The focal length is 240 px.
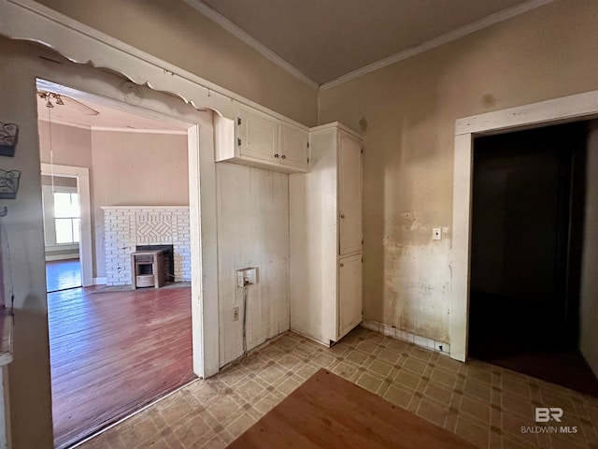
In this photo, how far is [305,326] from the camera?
8.77ft

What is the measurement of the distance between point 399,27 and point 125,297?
5204 mm

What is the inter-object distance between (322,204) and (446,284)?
4.69ft

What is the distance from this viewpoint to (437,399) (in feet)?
5.85

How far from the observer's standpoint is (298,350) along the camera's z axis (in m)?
2.43

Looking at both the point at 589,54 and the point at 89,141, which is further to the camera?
the point at 89,141

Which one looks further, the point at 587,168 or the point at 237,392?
the point at 587,168

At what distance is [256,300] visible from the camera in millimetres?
2436

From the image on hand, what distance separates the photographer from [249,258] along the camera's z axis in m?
2.36

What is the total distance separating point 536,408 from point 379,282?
144cm

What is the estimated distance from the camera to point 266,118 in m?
2.13

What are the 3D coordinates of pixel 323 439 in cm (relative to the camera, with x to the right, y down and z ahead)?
(9, 80, 90)

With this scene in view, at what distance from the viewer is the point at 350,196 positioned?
8.45 ft

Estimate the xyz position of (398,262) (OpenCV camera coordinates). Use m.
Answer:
(1.08, 0.41, 2.61)

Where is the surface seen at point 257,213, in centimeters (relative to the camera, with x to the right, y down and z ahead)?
(-42, -11, 241)

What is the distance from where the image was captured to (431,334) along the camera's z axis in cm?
242

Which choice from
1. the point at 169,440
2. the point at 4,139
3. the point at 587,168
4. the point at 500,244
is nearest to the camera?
the point at 4,139

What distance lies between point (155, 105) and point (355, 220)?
2.07 meters

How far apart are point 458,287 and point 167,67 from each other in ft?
9.52

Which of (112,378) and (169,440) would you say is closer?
(169,440)

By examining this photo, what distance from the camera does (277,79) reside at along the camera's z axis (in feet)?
8.64

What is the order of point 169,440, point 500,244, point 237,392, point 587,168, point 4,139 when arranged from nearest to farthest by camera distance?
point 4,139, point 169,440, point 237,392, point 587,168, point 500,244

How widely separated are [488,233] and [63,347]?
5466 millimetres
